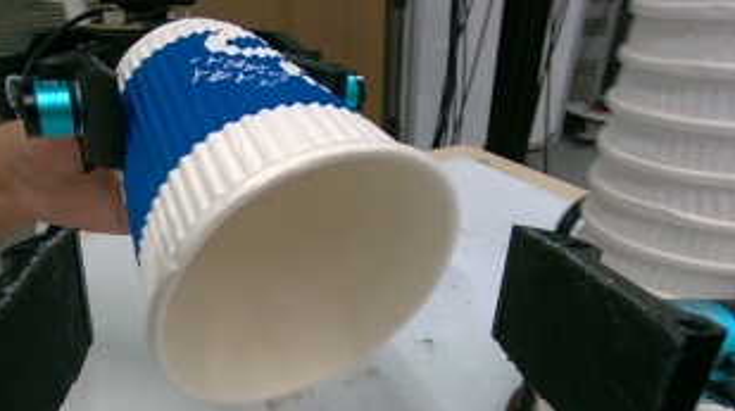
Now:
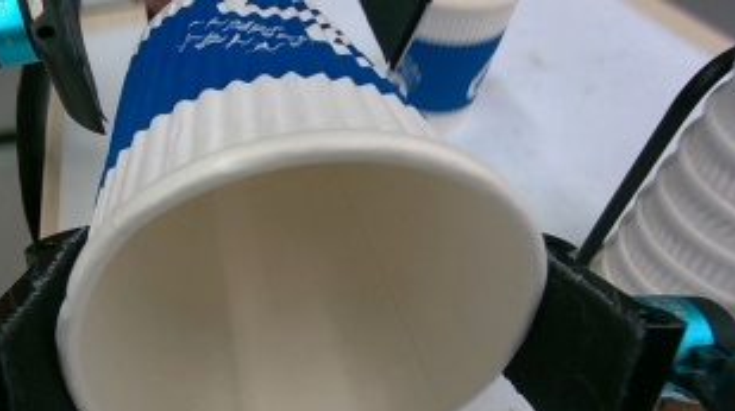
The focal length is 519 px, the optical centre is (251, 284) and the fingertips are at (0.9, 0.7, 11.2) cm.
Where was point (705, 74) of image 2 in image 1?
[566, 220]
